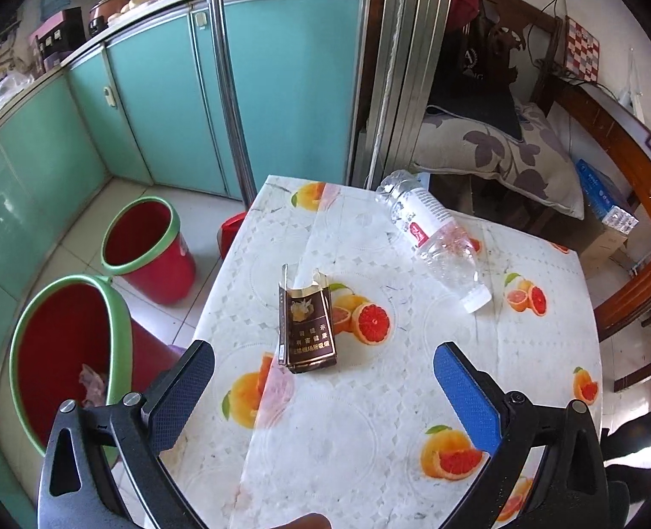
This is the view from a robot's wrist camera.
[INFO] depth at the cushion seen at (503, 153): 43.3 cm
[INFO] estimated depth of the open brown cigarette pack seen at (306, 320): 22.5 cm
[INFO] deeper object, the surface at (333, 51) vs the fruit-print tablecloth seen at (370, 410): The surface at (333, 51)
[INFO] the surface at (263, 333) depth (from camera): 23.2 cm
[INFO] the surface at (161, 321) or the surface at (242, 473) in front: The surface at (242, 473)
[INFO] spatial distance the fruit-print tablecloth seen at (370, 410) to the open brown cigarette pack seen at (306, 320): 9.8 cm
